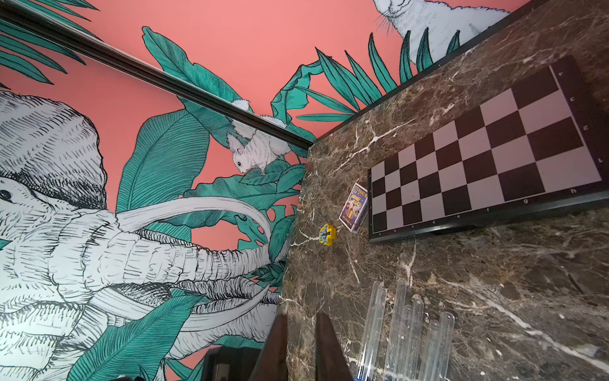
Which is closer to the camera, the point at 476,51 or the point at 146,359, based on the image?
the point at 476,51

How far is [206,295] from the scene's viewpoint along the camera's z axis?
2.176 ft

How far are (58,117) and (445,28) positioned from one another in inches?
35.49

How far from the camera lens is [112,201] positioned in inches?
23.01

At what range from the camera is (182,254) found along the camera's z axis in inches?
25.47

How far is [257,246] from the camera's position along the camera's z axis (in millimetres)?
755

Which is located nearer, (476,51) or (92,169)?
(476,51)

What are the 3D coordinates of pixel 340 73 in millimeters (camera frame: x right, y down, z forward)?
(84, -257, 521)

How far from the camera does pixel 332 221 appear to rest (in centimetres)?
56.9

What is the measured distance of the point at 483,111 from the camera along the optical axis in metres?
0.29

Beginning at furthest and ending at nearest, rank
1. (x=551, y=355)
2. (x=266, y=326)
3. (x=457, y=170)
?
1. (x=266, y=326)
2. (x=457, y=170)
3. (x=551, y=355)

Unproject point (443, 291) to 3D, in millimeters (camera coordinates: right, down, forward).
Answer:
(188, 128, 295)

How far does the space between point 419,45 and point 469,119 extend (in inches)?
8.05

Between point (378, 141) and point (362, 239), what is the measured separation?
0.21m

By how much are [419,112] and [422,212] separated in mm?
194

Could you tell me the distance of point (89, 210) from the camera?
1.838 feet

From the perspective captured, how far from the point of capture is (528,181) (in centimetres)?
22.9
